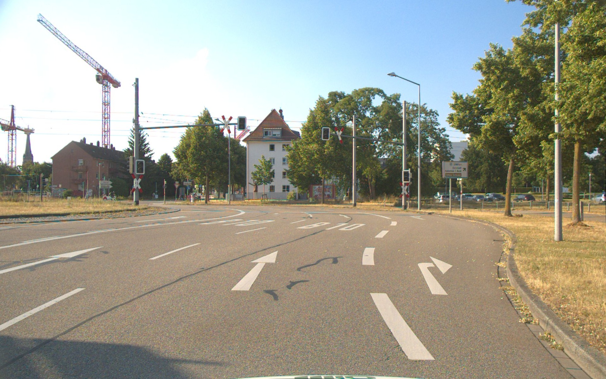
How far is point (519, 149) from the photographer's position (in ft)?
98.6

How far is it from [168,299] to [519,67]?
16.3m

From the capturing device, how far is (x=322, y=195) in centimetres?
5691

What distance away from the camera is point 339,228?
20033 mm

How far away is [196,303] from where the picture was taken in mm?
6892

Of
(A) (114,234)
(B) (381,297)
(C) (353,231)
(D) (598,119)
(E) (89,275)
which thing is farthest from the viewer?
(C) (353,231)

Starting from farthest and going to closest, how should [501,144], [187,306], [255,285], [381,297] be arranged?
[501,144] > [255,285] > [381,297] > [187,306]

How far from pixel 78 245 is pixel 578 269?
450 inches

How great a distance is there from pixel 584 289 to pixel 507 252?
17.5 feet

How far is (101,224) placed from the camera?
2017cm

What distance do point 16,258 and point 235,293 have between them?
19.4ft

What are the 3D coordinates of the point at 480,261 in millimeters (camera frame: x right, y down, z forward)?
(3841, 1595, 11335)

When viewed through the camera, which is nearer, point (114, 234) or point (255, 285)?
point (255, 285)

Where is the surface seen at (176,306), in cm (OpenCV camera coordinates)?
(-176, 152, 679)

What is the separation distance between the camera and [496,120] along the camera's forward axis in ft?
89.1

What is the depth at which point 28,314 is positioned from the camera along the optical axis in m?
6.12

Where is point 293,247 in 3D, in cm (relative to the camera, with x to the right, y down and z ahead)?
(-37, 152, 1325)

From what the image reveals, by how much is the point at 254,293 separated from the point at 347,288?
148 cm

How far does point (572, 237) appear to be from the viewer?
52.4 feet

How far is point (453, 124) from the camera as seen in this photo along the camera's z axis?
97.4 feet

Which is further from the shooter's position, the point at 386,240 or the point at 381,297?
the point at 386,240

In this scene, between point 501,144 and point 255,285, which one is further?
point 501,144

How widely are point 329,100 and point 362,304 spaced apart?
56.1 meters
